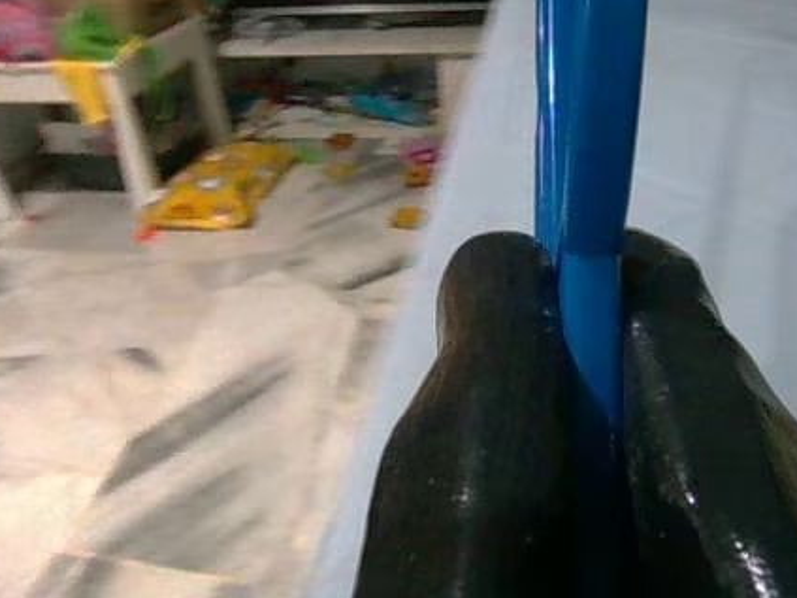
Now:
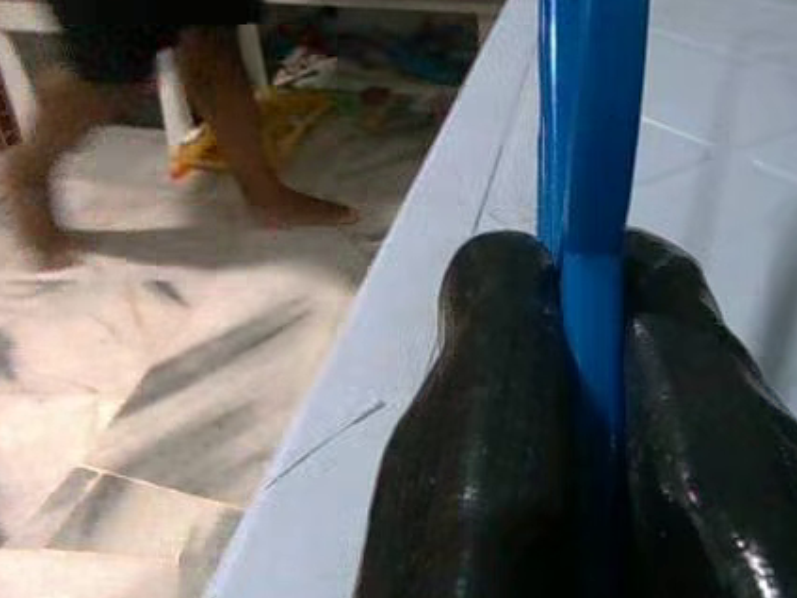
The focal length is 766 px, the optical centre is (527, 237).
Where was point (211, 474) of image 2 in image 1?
[203, 547]
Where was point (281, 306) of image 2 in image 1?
[262, 364]
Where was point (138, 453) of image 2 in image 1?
[123, 532]
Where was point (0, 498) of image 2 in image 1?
out of view
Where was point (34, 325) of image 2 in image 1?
[5, 405]
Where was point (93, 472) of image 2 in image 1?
[75, 556]
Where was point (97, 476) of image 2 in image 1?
[80, 560]
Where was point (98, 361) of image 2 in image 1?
[75, 437]
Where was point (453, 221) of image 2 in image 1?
hidden
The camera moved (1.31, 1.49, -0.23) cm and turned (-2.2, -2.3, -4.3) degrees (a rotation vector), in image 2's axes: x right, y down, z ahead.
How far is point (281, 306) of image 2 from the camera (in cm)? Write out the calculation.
In image 1: (262, 364)
Lens distortion: small
Without the rotation = (262, 364) rotated by (2.2, 2.3, 4.3) degrees = (290, 314)
Shift in x = 290 - 281 = 9 px, too small to triangulate
Estimated depth ≈ 130.8 cm
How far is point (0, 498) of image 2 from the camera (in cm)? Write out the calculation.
In image 1: out of view, so can't triangulate
Estimated depth ≈ 97.4 cm
